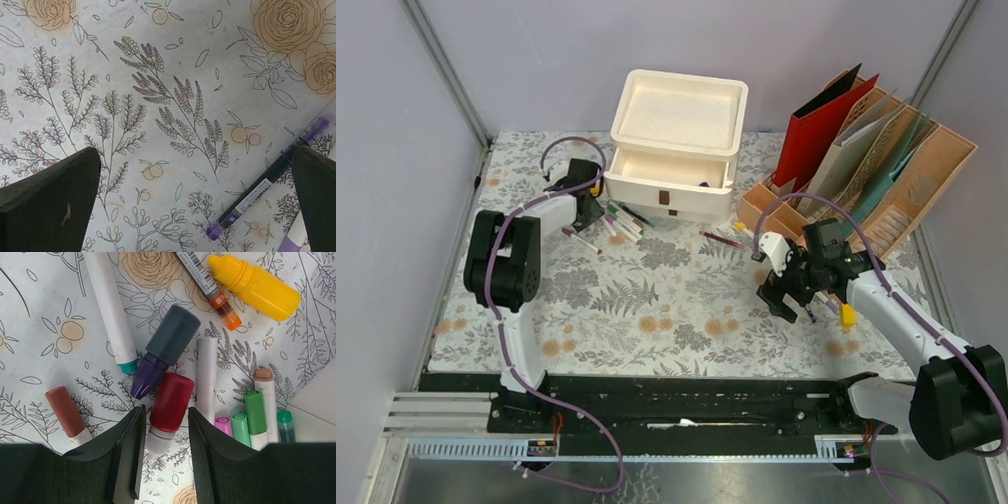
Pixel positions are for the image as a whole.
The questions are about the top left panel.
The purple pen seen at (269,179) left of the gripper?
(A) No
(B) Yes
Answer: A
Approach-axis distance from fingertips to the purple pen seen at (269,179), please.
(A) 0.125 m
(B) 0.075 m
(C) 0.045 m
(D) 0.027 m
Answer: D
